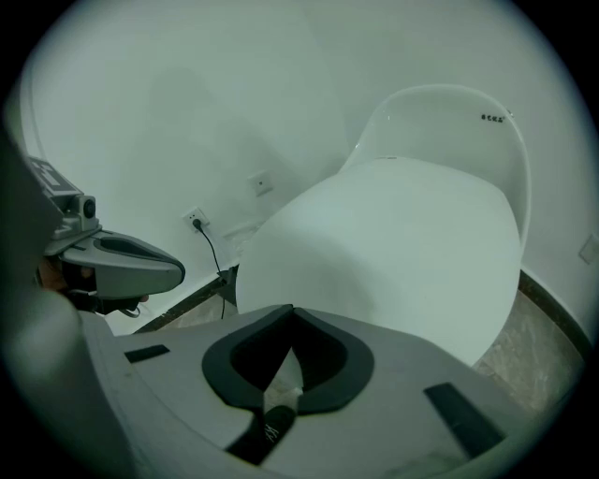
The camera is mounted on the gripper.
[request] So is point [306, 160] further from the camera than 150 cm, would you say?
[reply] no
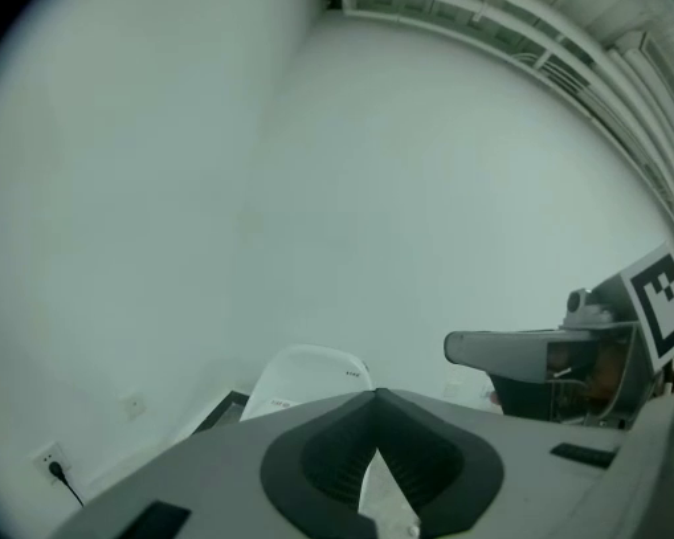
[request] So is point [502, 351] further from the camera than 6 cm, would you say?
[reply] yes
